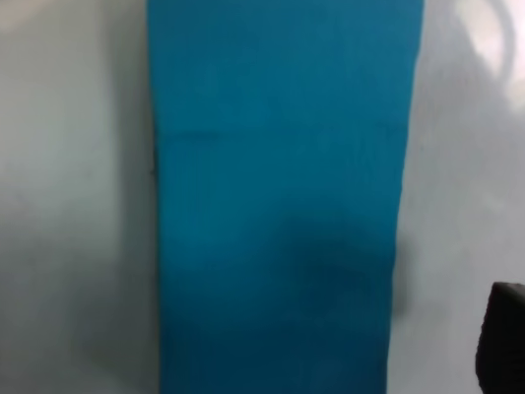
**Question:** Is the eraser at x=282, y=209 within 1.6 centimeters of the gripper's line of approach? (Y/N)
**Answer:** N

